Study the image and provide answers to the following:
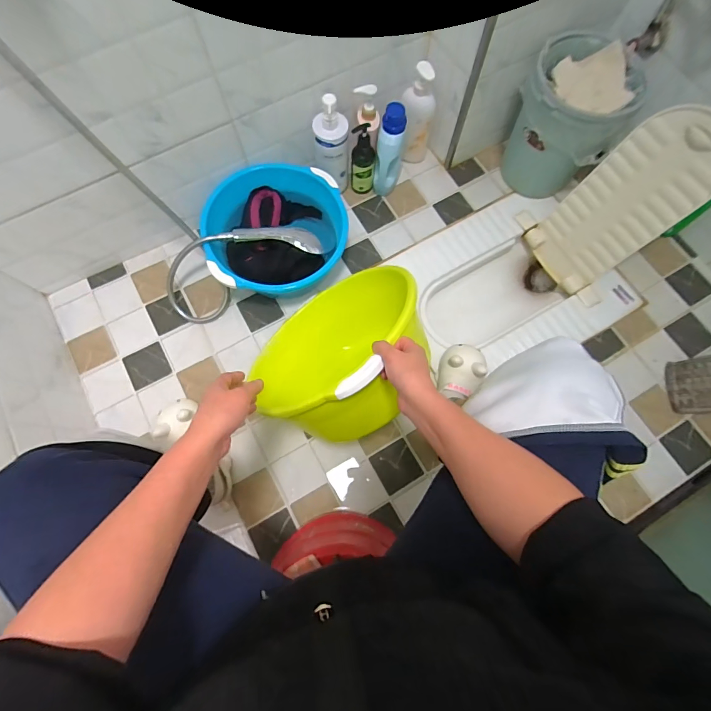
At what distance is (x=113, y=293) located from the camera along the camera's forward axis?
94.3 centimetres

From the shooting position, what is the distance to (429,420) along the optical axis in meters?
0.436

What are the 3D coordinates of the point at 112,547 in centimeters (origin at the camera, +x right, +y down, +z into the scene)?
(-19.2, 15.2, 29.5)

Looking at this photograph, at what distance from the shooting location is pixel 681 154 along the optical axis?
771 mm

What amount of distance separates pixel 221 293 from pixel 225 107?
39.9 cm

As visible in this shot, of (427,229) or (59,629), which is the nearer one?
(59,629)

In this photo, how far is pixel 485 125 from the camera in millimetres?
1007

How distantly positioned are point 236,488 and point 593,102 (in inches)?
45.71

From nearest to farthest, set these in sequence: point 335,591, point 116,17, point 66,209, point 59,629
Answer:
point 59,629
point 335,591
point 116,17
point 66,209

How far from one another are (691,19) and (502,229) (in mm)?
556

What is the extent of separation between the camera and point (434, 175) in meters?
1.097

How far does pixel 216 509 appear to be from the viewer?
0.765 meters

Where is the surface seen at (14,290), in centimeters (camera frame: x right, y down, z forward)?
(-75.3, -14.3, 82.5)

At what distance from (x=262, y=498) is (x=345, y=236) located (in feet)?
2.027

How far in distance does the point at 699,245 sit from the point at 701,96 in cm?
36.8

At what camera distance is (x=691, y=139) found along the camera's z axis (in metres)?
0.756

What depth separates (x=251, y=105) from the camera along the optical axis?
79.7 cm

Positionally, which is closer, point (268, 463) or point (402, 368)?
point (402, 368)

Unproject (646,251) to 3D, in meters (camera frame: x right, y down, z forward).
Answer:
(0.904, -0.322, 1.163)

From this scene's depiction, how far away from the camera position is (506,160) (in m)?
1.033

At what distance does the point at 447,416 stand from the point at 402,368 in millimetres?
85

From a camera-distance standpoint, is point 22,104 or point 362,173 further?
point 362,173

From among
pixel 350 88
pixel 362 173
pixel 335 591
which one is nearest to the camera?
pixel 335 591
